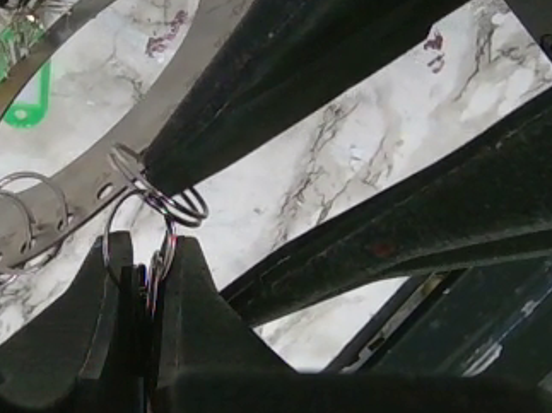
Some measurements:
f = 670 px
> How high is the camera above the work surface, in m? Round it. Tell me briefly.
It's 0.28m up.
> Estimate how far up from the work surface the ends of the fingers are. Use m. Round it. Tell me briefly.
The tips are 0.16m up.
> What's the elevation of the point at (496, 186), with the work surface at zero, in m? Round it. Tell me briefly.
It's 0.22m up.
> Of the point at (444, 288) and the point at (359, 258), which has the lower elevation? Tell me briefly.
It's the point at (444, 288).
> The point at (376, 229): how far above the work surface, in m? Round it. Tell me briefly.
It's 0.21m up.
